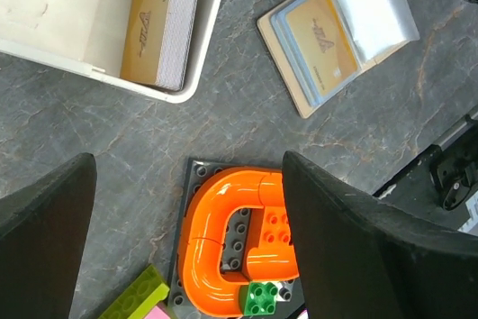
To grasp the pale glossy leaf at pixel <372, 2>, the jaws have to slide right.
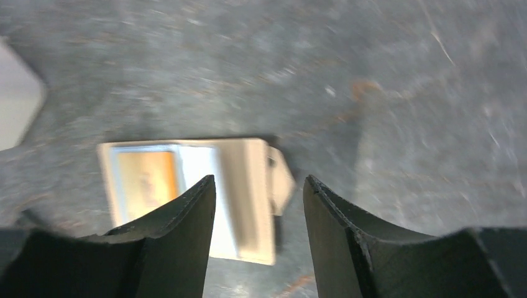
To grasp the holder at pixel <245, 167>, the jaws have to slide left.
